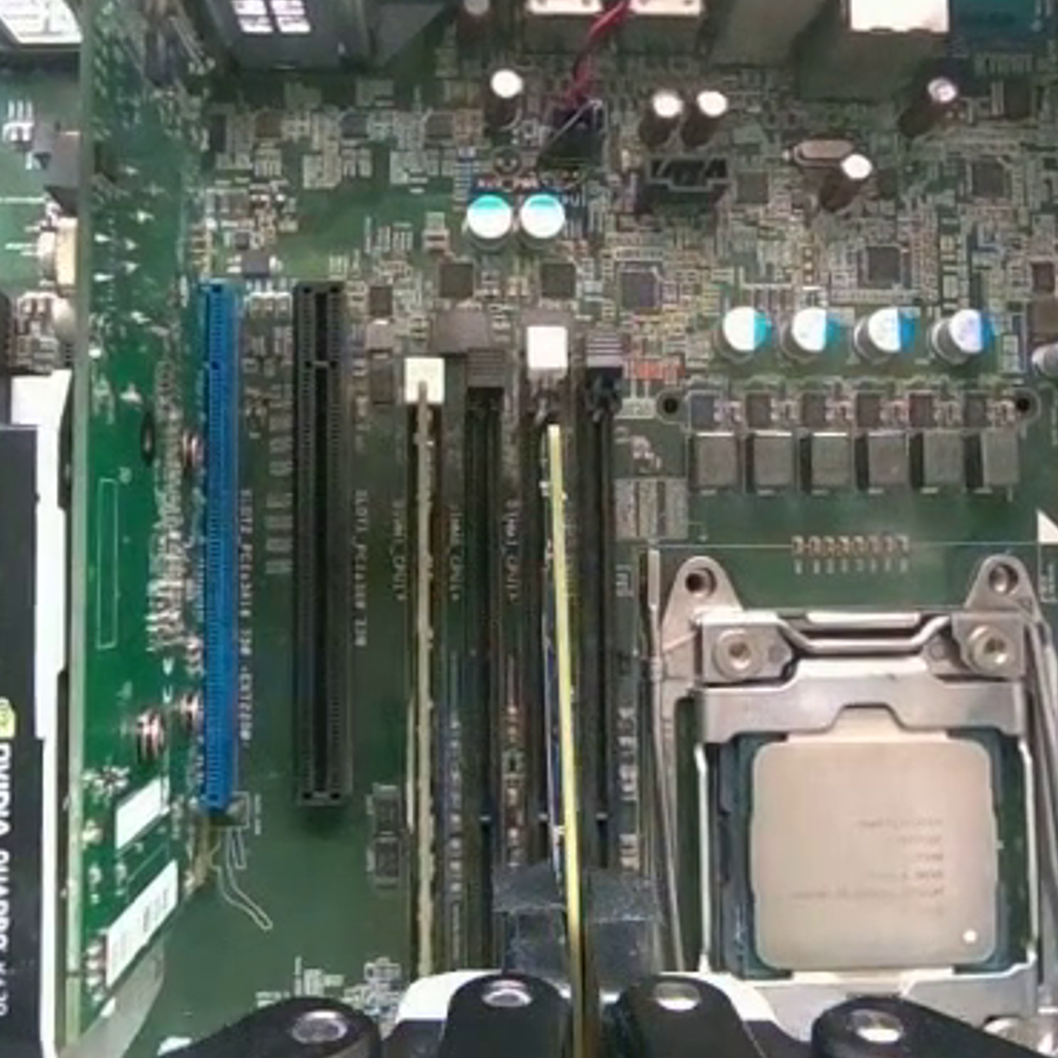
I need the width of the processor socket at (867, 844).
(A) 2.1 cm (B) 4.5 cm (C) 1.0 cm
B
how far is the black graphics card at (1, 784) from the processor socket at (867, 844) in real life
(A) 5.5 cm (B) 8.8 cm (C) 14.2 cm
C
